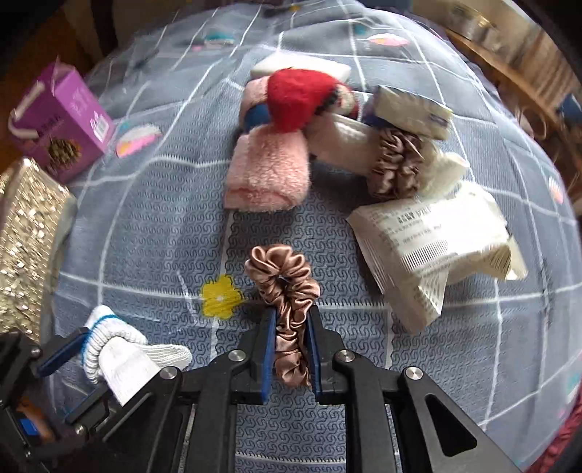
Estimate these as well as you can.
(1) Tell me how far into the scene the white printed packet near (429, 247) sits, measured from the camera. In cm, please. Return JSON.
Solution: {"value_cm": 10.1}
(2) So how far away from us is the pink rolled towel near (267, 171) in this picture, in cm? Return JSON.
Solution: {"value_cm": 11.6}
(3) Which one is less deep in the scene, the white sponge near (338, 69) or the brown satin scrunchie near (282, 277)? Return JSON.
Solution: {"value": "brown satin scrunchie"}
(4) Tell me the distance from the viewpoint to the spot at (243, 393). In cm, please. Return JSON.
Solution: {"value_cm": 6.3}
